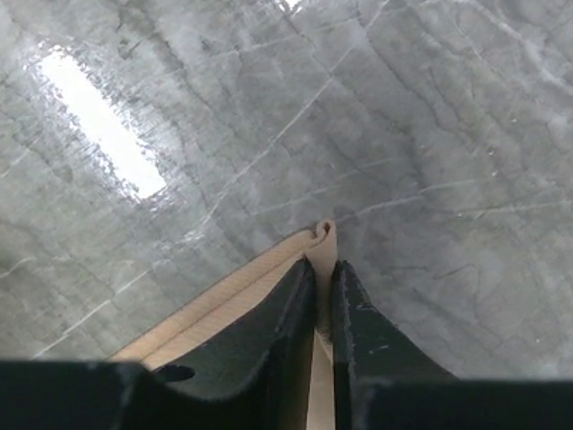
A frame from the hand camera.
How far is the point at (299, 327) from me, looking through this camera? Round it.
Its depth is about 4 inches.

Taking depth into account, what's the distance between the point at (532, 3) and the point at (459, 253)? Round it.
roughly 3 inches

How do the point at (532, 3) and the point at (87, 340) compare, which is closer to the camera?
That would be the point at (532, 3).

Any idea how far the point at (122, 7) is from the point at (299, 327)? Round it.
It's about 4 inches.

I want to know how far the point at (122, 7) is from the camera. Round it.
Looks like 5 inches.

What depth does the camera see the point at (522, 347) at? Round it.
6 inches.

